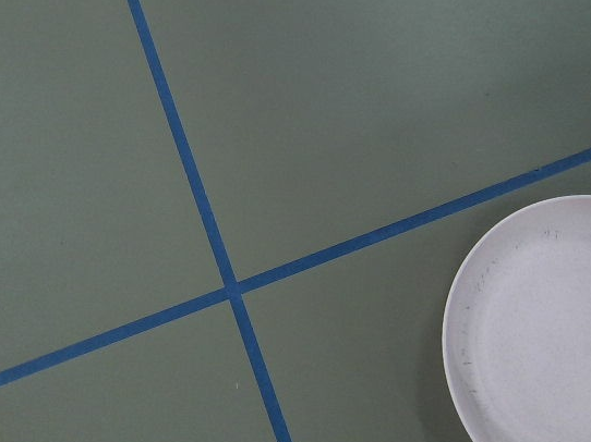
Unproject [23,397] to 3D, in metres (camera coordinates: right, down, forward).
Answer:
(-0.203, 0.132, 0.380)

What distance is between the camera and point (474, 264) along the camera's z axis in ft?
1.245

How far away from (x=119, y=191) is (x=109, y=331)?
11.2cm

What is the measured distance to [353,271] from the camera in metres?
0.399

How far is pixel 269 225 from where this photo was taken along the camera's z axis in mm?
408

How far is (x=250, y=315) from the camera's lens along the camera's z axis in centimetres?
39.2

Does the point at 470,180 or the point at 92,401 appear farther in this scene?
the point at 470,180

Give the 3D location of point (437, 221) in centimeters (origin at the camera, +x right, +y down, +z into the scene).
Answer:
(11.4, 0.0, 40.8)

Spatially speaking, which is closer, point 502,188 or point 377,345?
point 377,345

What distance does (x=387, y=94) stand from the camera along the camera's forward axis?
1.417 feet

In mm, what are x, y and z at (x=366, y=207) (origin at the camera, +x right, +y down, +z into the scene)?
(58, -11, 410)

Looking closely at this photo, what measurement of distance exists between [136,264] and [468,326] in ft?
0.849

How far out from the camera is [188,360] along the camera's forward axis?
385 millimetres

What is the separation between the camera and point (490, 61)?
43.7cm

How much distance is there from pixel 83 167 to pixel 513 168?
356 millimetres

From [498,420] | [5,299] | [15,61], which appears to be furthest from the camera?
[15,61]

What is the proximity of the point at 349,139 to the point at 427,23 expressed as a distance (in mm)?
132

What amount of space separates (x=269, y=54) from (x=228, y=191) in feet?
0.422

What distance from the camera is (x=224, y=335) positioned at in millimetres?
389

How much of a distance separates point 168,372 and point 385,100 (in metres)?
0.281

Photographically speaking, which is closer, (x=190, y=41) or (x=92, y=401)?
(x=92, y=401)

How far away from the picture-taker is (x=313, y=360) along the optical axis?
0.384 meters

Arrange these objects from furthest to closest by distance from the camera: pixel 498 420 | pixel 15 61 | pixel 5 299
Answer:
pixel 15 61, pixel 5 299, pixel 498 420
